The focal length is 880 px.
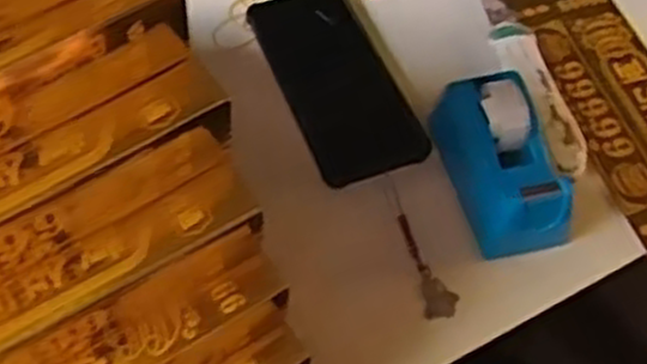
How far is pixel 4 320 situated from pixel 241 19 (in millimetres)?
370

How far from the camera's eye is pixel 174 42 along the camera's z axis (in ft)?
1.140

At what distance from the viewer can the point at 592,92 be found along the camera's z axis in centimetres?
63.9

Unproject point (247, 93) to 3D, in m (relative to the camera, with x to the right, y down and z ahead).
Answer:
(-0.054, -0.062, 0.619)

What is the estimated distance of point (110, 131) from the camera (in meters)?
0.335

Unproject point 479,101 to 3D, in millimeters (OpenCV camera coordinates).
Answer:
(97, -51, 563)

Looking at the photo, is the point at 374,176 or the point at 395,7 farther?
the point at 395,7

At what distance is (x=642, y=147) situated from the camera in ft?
2.029

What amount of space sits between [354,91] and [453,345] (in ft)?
0.605

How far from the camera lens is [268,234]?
1.872 ft

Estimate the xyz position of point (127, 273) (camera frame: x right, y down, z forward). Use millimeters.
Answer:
(-80, 38, 358)

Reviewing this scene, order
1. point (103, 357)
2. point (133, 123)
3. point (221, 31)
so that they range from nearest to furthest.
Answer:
point (133, 123), point (103, 357), point (221, 31)

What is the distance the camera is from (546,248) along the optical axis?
565 millimetres

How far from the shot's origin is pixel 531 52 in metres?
0.638

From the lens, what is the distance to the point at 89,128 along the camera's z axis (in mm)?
334

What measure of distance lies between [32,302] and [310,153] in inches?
11.03

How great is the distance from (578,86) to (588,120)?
0.028m

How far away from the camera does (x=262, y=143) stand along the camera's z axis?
0.598 meters

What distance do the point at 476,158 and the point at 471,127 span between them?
20mm

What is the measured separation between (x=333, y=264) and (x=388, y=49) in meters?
0.178

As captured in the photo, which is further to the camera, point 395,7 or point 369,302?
point 395,7

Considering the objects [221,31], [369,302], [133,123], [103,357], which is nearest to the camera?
[133,123]

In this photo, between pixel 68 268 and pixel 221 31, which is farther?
pixel 221 31
